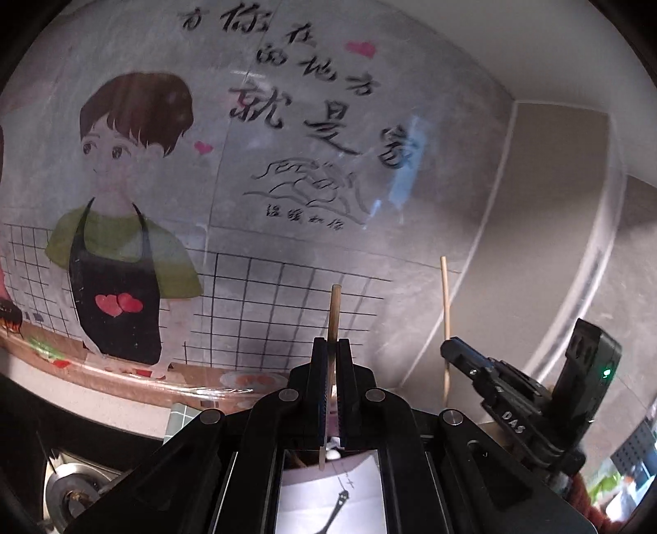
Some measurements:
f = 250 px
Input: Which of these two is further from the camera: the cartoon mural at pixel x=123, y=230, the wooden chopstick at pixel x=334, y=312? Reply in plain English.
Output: The cartoon mural is further.
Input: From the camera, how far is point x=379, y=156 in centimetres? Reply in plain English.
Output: That's 27.6 centimeters.
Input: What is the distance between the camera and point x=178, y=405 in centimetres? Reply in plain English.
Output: I'd estimate 34.2 centimeters.
